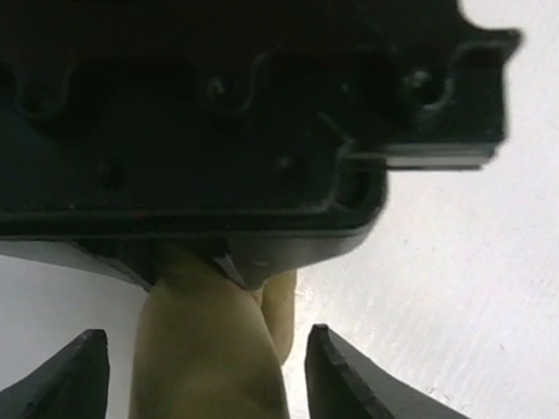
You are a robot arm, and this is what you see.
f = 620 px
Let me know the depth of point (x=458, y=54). 7.1 centimetres
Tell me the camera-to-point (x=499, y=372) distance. 21.6 centimetres
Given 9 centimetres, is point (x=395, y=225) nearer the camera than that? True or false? false
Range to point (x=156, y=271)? 13.4 centimetres
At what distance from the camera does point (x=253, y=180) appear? 7.3 centimetres
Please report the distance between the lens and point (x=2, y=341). 16.3 centimetres
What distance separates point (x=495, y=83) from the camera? 7.4 centimetres
